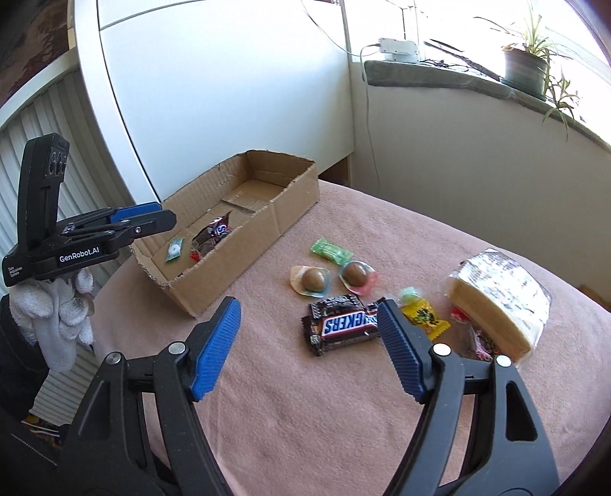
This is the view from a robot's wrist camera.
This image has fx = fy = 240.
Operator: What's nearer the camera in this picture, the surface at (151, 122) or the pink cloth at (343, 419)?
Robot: I'd say the pink cloth at (343, 419).
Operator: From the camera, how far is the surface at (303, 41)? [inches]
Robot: I'd estimate 16.4 in.
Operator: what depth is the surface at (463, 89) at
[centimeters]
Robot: 39.4 cm, roughly.
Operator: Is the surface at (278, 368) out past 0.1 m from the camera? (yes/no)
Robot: yes
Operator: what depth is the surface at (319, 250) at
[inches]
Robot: Its depth is about 10.9 in.
